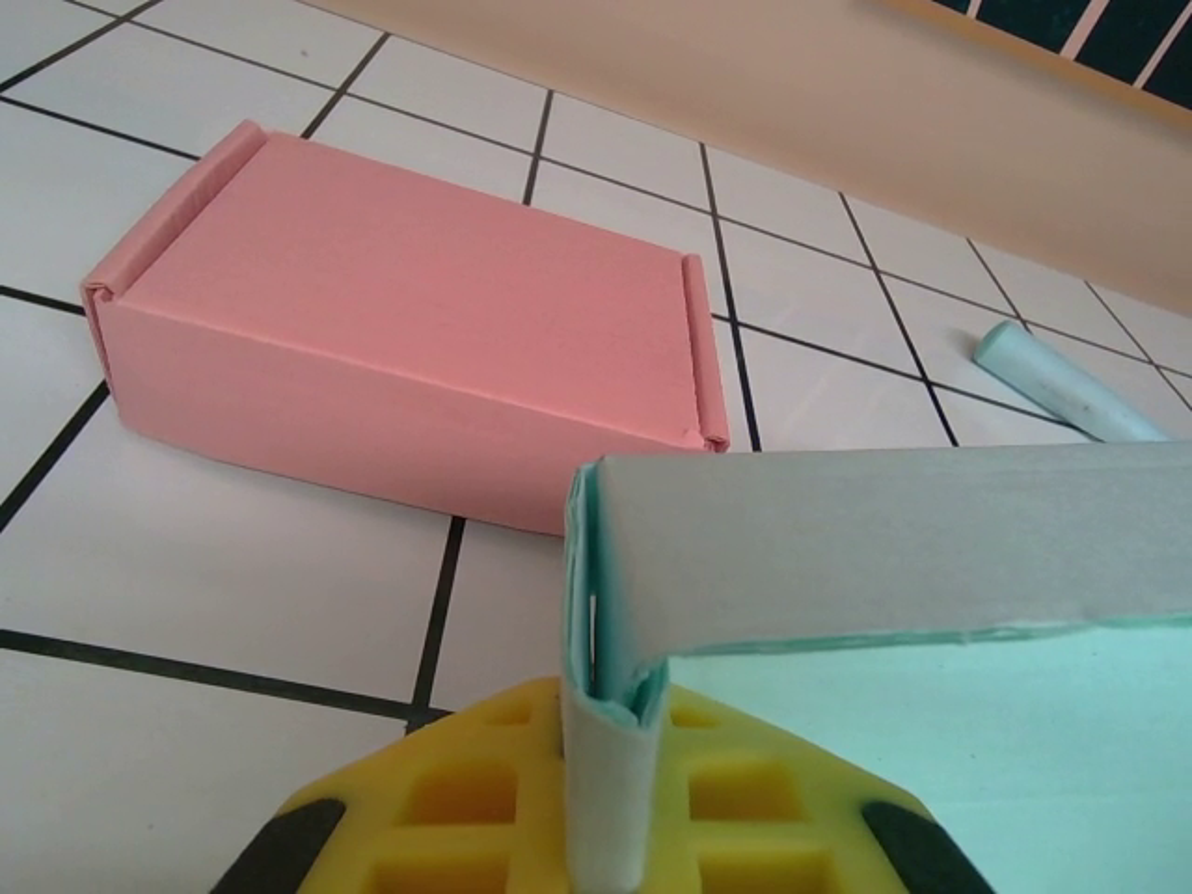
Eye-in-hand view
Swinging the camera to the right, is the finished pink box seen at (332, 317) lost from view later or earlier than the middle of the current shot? Earlier.
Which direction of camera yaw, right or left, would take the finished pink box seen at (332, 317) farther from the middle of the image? Right.
